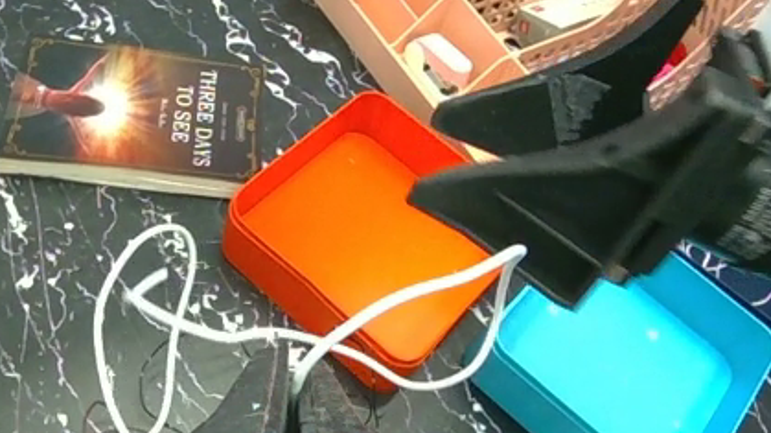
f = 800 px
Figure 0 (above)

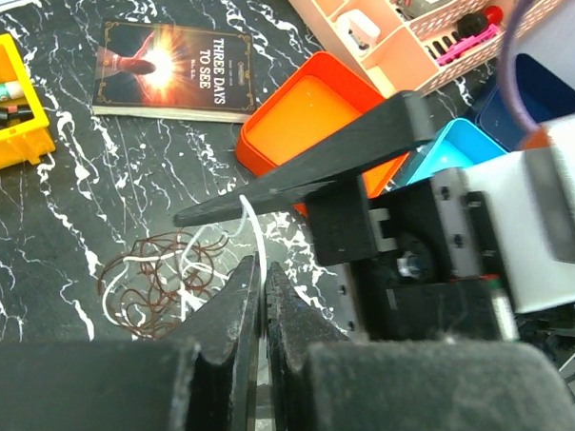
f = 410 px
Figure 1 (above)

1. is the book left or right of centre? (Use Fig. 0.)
left
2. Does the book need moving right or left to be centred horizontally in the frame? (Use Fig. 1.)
right
